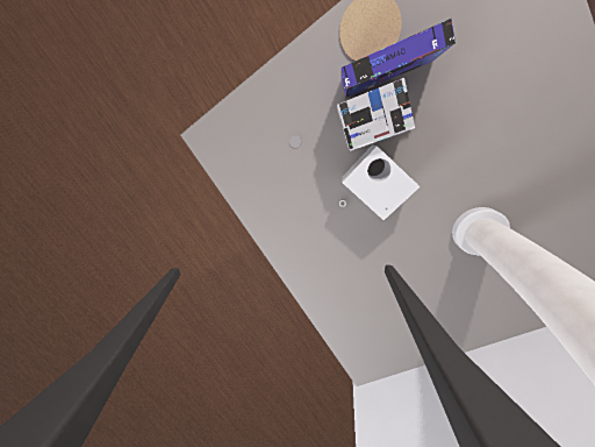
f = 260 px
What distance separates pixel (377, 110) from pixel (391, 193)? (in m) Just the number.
0.13
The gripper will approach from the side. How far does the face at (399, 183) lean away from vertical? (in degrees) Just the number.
90
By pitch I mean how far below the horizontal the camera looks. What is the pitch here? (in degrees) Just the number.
69
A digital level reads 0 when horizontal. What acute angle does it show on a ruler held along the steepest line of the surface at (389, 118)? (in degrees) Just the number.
0
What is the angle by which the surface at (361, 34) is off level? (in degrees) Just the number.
0
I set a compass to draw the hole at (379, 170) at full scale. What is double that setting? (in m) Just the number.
0.04
